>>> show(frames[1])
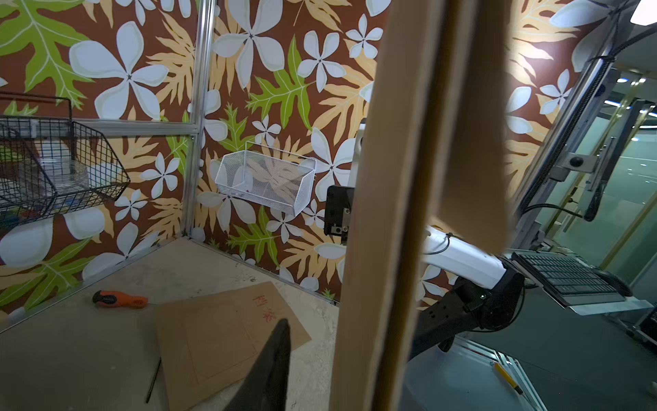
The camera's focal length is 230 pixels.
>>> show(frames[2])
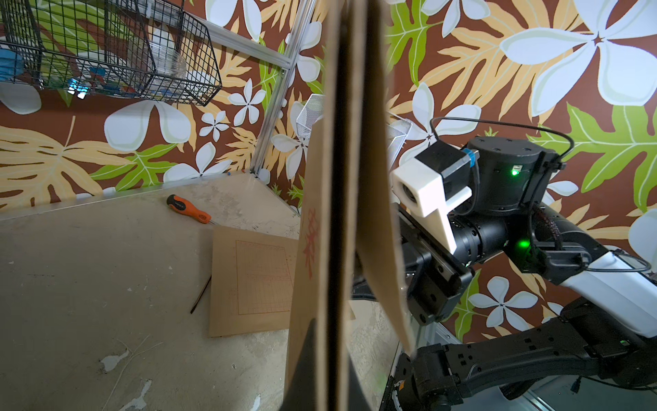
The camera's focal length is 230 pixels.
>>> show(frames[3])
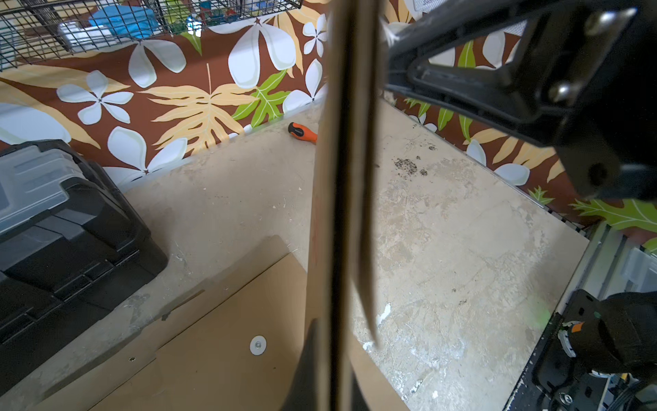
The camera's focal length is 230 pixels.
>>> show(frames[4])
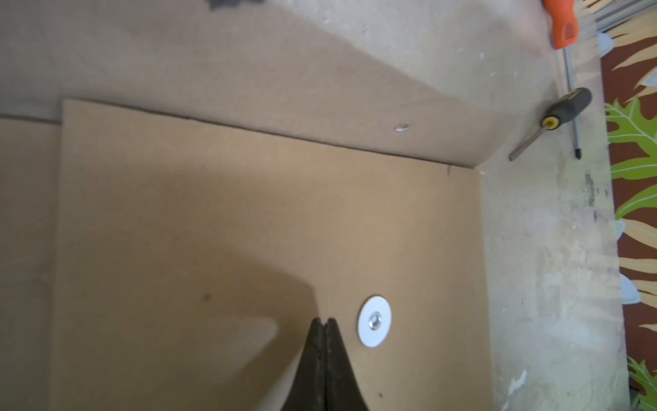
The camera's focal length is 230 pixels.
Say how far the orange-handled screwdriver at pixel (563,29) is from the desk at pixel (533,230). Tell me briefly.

About 0.264 m, straight-line.

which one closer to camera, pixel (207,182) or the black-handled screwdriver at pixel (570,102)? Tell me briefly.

Pixel (207,182) is nearer the lens.

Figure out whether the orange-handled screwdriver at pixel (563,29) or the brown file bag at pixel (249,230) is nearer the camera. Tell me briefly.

The brown file bag is the nearer one.

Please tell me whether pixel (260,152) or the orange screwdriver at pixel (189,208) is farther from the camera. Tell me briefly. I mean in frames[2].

I'd go with pixel (260,152).

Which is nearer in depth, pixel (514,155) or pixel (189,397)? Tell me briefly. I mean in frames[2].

Pixel (514,155) is in front.

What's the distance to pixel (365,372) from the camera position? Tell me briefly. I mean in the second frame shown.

The camera is 0.489 m from pixel (365,372).

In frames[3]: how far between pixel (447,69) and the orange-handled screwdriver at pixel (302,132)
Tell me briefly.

Somewhere around 0.519 m.

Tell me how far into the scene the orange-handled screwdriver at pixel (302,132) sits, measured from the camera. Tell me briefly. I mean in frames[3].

0.598 m.

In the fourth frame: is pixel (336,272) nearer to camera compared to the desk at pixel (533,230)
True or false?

True.

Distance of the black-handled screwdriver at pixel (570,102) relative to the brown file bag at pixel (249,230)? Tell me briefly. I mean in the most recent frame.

I'd say 0.388 m.

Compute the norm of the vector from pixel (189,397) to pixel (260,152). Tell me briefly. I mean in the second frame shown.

0.729 m

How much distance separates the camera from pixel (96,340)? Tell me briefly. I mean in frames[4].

Roughly 0.067 m.

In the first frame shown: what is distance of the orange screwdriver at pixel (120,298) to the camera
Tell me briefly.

Roughly 0.564 m from the viewpoint.

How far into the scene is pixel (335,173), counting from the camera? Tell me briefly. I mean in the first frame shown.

It's about 0.738 m away.

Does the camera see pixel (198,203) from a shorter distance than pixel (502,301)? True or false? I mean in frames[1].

False.

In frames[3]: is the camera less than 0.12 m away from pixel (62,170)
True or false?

False.

